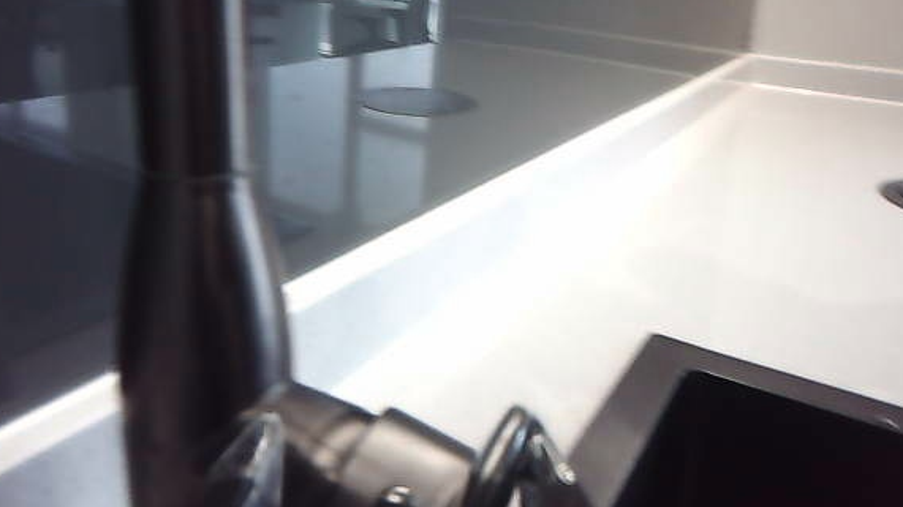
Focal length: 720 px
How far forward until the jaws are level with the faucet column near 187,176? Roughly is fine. Close to 7 cm.
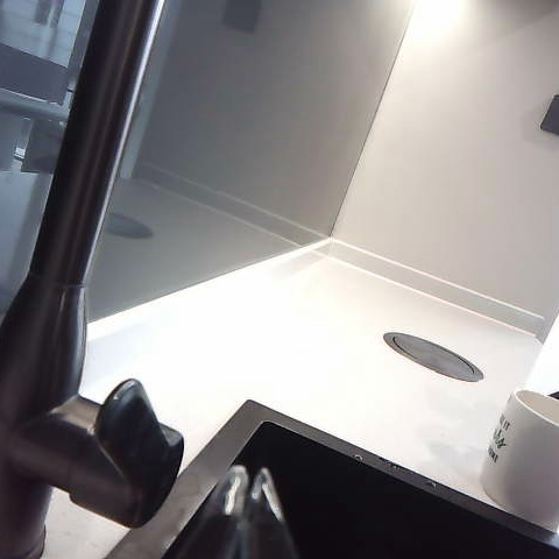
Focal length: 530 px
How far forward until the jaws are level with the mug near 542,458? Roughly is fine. Close to 26 cm.
